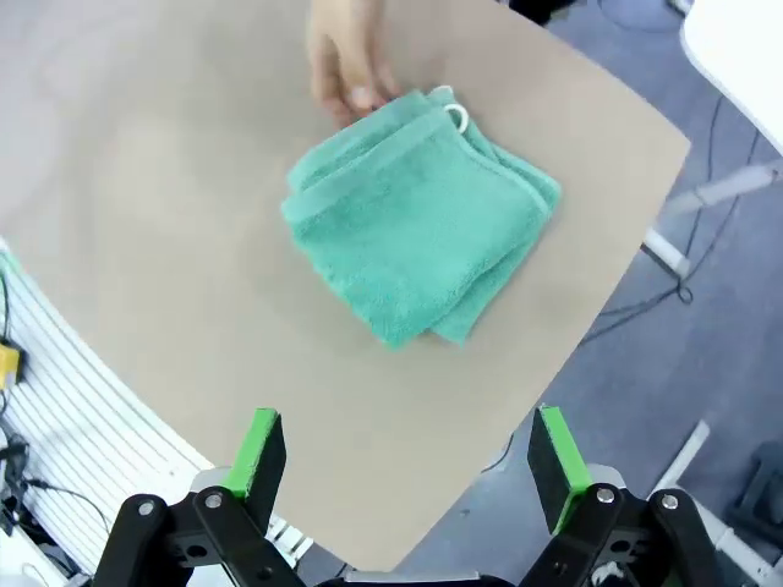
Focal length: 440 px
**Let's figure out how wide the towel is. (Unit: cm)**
The towel: about 19.9 cm.

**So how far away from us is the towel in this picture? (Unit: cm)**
The towel sits about 38.8 cm away.

